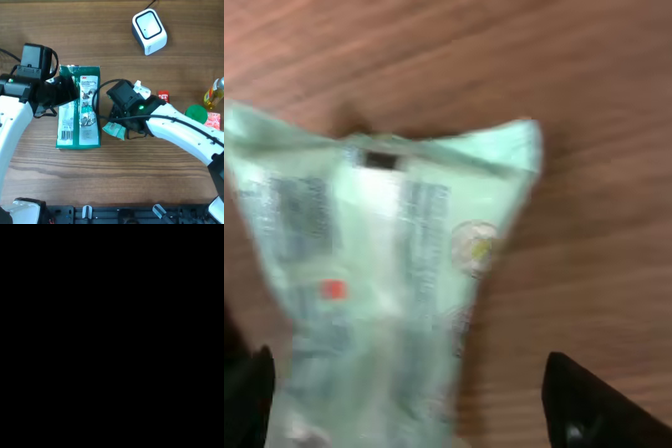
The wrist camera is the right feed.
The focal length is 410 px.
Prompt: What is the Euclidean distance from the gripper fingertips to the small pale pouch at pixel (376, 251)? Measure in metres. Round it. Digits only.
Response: 0.03

